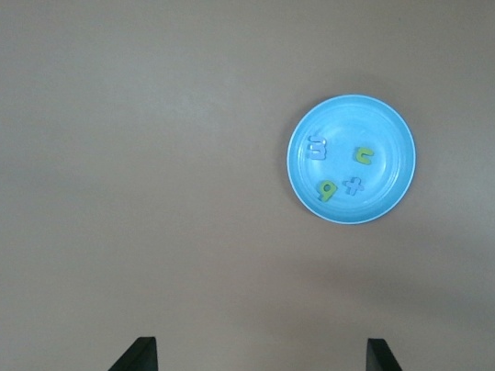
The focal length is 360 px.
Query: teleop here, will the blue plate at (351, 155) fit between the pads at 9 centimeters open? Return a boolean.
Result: false
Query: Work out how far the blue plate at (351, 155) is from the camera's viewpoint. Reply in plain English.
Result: In camera coordinates, the blue plate at (351, 155) has a depth of 573 millimeters.
